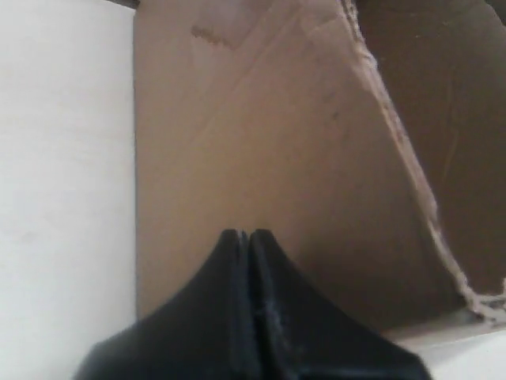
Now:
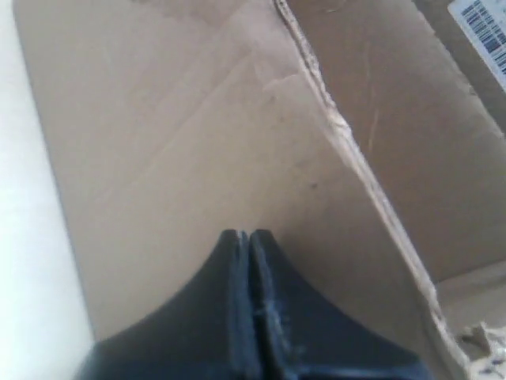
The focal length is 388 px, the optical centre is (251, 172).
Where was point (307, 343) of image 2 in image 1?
on the gripper
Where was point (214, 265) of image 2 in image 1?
on the gripper
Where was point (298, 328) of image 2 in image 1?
on the gripper
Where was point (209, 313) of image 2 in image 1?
on the gripper
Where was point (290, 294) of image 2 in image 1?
on the gripper
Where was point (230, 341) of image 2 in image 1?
on the gripper
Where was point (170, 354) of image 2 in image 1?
on the gripper
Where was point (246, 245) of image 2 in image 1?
on the gripper
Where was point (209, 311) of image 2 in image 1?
on the gripper
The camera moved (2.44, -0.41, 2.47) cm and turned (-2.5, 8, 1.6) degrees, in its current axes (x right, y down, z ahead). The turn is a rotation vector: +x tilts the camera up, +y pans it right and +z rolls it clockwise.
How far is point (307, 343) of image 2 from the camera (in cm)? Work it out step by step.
In image 1: it moves with the camera, so can't triangulate
Estimated depth ≈ 6.0 cm
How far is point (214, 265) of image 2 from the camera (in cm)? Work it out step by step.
In image 1: it moves with the camera, so can't triangulate
Estimated depth ≈ 9.1 cm
